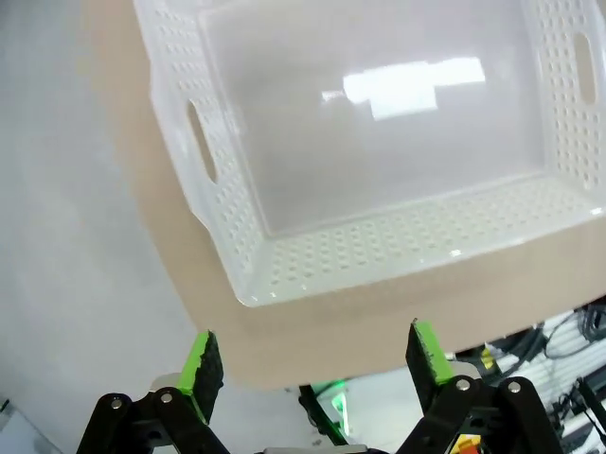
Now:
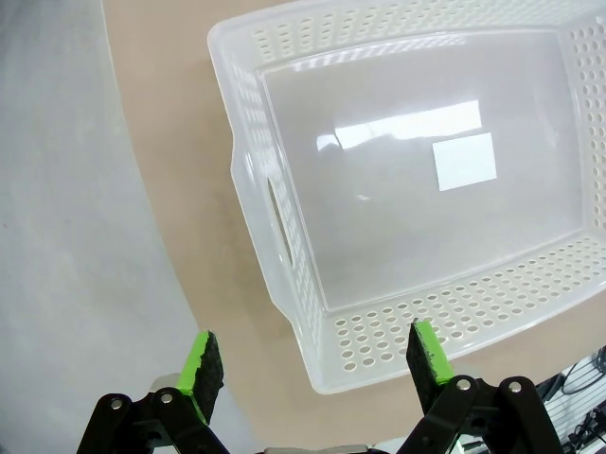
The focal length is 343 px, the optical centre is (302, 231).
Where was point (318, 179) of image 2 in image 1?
[255, 107]
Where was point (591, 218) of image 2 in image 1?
[558, 160]
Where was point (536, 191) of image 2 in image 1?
[490, 125]
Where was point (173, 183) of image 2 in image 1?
[129, 117]
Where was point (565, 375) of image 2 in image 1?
[547, 337]
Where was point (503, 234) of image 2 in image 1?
[452, 167]
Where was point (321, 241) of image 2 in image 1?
[260, 167]
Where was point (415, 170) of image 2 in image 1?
[351, 98]
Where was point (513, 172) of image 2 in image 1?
[462, 104]
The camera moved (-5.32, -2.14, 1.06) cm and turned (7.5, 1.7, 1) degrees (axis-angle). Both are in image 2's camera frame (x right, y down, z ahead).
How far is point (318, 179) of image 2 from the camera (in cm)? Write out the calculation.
Match in image 1: (255, 107)
Lens distortion: too large to triangulate
Depth by eye ~ 23.3 cm
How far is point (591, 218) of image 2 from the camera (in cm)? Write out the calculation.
Match in image 1: (558, 160)
Lens distortion: too large to triangulate
Depth by eye ~ 23.6 cm
